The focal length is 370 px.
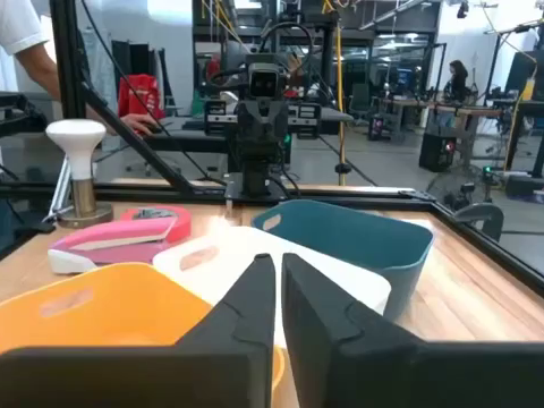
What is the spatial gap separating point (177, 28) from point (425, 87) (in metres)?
3.89

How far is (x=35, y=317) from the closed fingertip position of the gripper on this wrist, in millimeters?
275

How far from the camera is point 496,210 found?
2.282ft

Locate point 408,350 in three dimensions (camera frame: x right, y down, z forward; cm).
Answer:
(1.4, 1.5, 3.9)

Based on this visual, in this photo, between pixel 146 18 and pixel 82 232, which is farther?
pixel 146 18

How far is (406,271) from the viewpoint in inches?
14.64

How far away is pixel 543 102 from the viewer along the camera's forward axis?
402.4cm

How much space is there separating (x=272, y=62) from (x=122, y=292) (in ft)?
1.40

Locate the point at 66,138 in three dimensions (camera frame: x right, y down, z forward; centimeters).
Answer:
(-33.2, -10.5, 56.5)

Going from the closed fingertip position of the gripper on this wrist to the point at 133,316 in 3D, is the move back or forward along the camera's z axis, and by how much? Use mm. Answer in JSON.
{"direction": "forward", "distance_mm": 237}

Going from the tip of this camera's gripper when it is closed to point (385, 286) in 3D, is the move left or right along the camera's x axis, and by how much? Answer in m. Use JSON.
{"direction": "right", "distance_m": 0.097}

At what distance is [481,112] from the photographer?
470.7 cm

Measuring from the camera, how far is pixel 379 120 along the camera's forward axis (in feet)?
20.37

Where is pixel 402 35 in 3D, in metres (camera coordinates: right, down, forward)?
(1.935, -2.506, 5.603)

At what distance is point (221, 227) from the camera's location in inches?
25.42

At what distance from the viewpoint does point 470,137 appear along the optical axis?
4.94m

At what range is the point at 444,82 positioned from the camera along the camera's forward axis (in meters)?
5.52

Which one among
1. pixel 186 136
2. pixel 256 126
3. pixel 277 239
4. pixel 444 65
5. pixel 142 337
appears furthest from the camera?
pixel 444 65

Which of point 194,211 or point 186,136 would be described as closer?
point 194,211

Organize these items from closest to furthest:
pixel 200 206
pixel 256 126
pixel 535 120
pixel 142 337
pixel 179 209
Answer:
pixel 142 337 → pixel 256 126 → pixel 179 209 → pixel 200 206 → pixel 535 120

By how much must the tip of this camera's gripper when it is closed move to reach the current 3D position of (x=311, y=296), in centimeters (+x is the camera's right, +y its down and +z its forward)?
(0.6, 0.0, -3.3)

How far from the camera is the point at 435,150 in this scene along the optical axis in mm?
5169

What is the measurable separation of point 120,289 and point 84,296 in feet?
0.11

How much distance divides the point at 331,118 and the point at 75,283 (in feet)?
3.49

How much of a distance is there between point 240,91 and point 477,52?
581.2cm

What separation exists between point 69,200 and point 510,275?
0.73m

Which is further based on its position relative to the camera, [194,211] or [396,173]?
[396,173]
